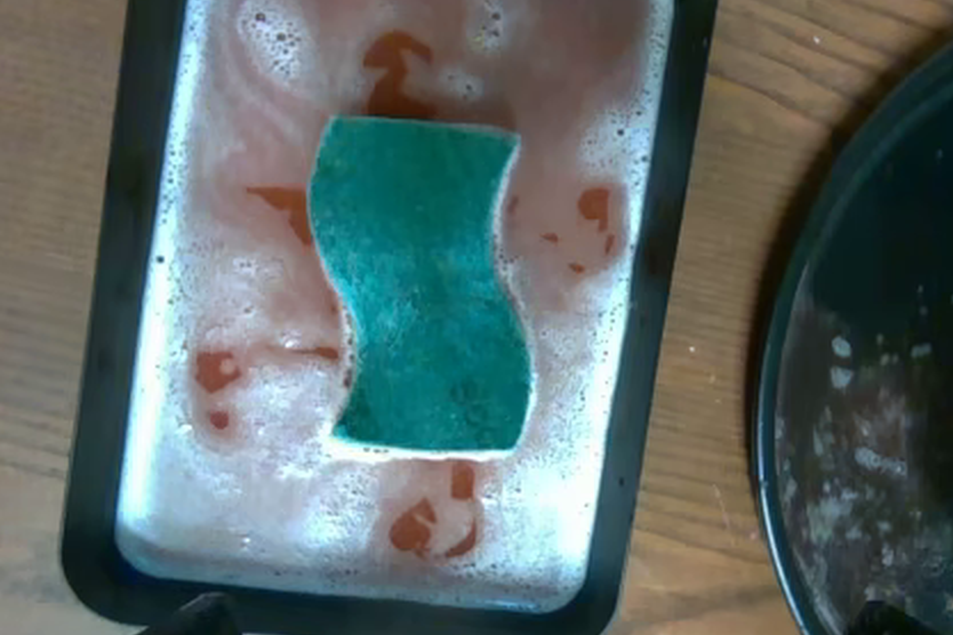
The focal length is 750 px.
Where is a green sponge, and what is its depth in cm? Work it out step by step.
Position in the image: (410, 179)
Opposite edges: (410, 122), (430, 450)
Apparent size = √((430 − 410)² + (450 − 122)²) = 329 px
Actual size ≈ 12.0 cm
Depth = focal length × actual size ÷ apparent size = 750 × 12.0 ÷ 329 = 27.4 cm
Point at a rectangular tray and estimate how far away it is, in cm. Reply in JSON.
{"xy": [135, 599], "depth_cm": 25.1}
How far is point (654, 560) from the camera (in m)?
0.309
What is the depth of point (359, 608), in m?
0.272
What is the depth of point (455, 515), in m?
0.284
